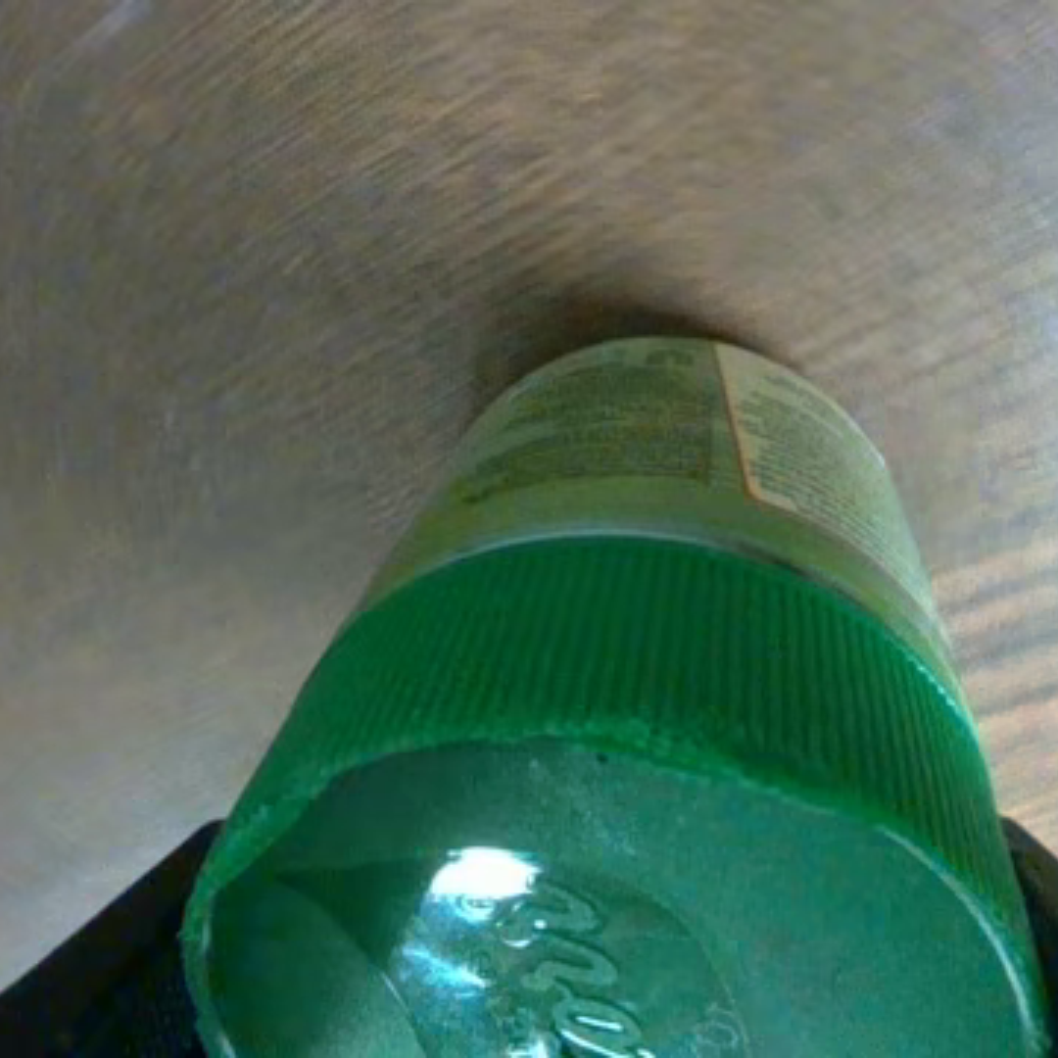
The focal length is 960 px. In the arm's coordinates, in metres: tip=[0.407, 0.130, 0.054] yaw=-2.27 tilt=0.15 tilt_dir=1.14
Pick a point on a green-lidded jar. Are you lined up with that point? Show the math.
Green-lidded jar: at (612, 839)
Where the gripper would land: (653, 575)
Gap right in the picture ~ 0.005 m (as if seen from straight overhead; perspective puts the point's pixel left of the landing spot)
Gap up in the picture ~ 0.027 m (as if seen from straight overhead; perspective puts the point's pixel below the landing spot)
Picture right, in the arm's axes = (cos(yaw), sin(yaw)) = (cos(-2.27), sin(-2.27)) = (-0.644, -0.765)
Picture up, in the arm's axes = (-sin(yaw), cos(yaw)) = (0.765, -0.644)
Move = gap right * picture right + gap up * picture up = 0.005 * (-0.644, -0.765) + 0.027 * (0.765, -0.644) = (0.017, -0.021) m
New position = tip + move = (0.407, 0.130) + (0.017, -0.021) = (0.424, 0.109) m
Distance to move = sqrt(0.017**2 + (-0.021)**2) = 0.027 m
Lined up (within 0.02 m)? 0.027 >= 0.02, so no
